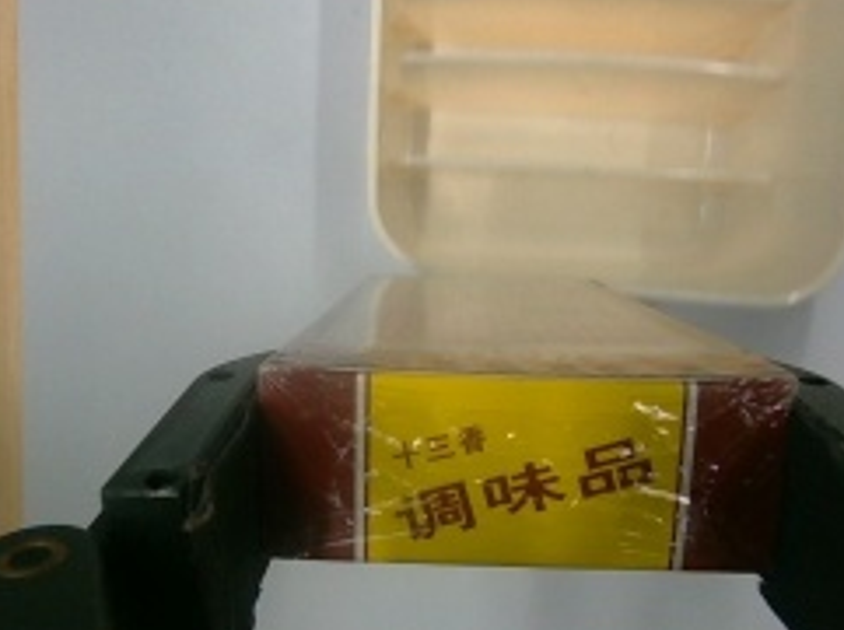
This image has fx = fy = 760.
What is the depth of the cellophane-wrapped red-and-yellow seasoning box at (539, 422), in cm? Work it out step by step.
Actual span ≈ 5.4 cm
Endpoints: (263, 415), (781, 429)
Span in the image = √((781 - 263)² + (429 - 415)²) = 518 px
Depth = focal length × actual span / span in the image = 760 × 5.4 / 518 = 7.9 cm
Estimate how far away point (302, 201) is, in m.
0.306
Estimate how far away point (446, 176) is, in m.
0.302
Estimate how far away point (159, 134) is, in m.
0.301
